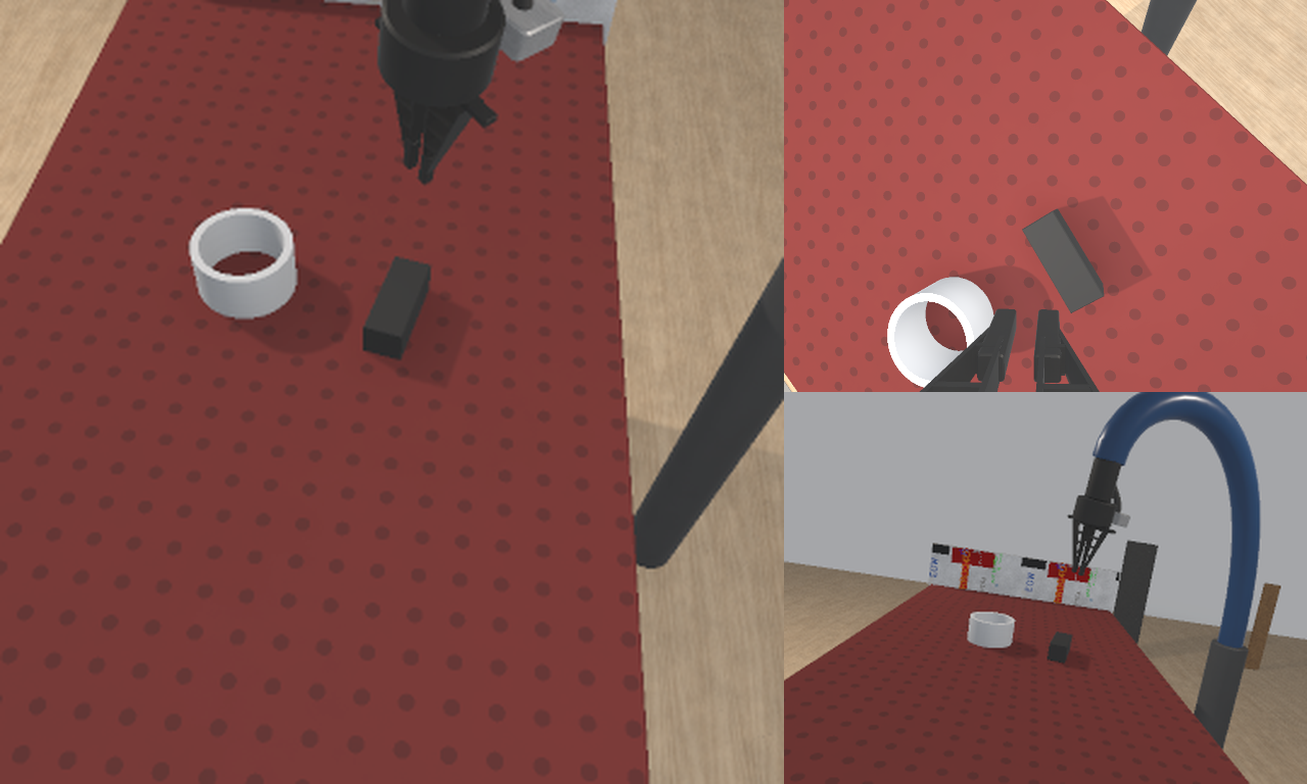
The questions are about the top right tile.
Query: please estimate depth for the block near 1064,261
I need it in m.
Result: 0.238m
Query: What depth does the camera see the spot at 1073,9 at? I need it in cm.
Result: 26.7cm
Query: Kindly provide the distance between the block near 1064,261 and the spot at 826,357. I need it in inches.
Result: 13.3in
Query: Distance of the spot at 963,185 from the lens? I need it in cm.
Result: 29.2cm
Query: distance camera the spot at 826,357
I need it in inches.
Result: 13.0in
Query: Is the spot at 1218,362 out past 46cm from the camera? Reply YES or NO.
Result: NO
